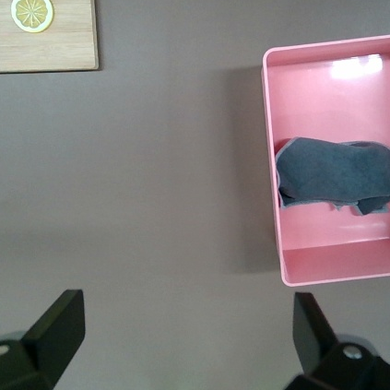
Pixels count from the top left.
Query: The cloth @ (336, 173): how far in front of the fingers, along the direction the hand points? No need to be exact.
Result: roughly 0.37 m
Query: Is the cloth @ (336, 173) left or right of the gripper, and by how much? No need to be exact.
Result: right by 0.19 m
